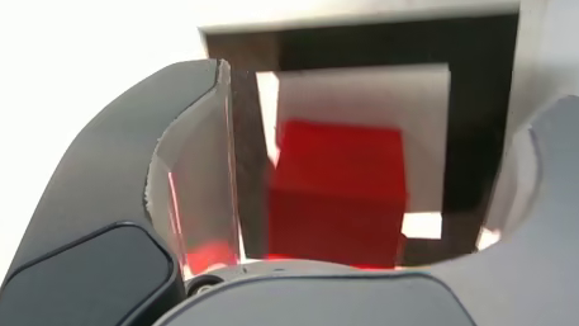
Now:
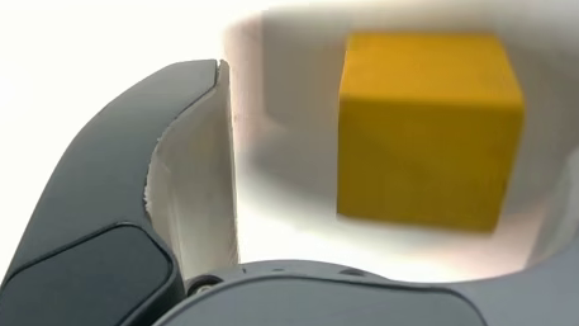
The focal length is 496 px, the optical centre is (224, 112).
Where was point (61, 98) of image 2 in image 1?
out of view
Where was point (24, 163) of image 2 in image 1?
out of view
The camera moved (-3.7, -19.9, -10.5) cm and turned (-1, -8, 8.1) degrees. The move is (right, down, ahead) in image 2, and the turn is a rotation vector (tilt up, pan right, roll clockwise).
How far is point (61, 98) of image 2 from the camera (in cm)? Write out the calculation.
In image 1: out of view, so can't triangulate
Estimated depth ≈ 20.0 cm
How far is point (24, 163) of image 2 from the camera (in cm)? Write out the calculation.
In image 1: out of view, so can't triangulate
Estimated depth ≈ 22.9 cm
